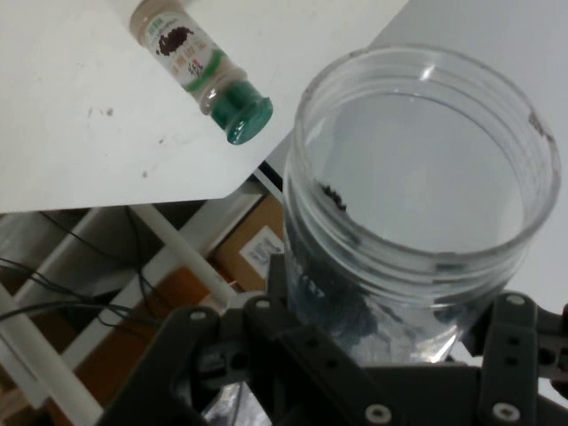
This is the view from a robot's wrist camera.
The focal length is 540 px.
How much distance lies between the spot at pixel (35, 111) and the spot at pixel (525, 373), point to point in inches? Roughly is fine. about 13 in
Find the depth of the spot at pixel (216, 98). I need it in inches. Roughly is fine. about 13 in
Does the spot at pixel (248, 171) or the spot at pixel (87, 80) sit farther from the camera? the spot at pixel (248, 171)
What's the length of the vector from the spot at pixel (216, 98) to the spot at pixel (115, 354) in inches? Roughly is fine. about 43 in
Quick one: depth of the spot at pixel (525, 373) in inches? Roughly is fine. about 4 in
